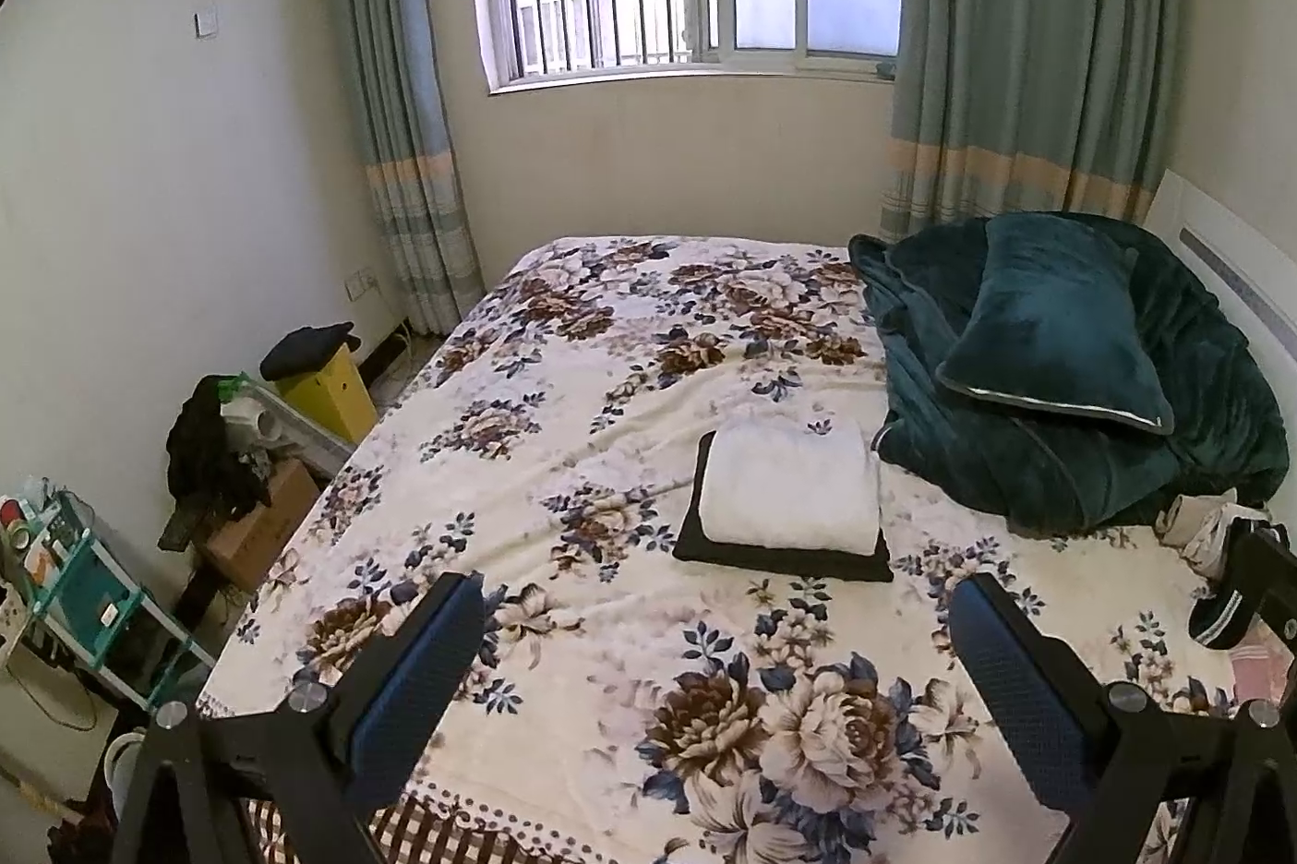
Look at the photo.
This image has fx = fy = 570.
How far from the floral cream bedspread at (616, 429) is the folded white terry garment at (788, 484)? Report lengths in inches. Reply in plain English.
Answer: 13.5 in
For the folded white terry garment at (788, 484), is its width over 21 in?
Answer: No.
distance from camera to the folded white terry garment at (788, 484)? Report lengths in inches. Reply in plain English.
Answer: 31.2 in from the camera.
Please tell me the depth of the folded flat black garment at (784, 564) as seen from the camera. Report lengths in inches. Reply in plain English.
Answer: Around 29.9 in.
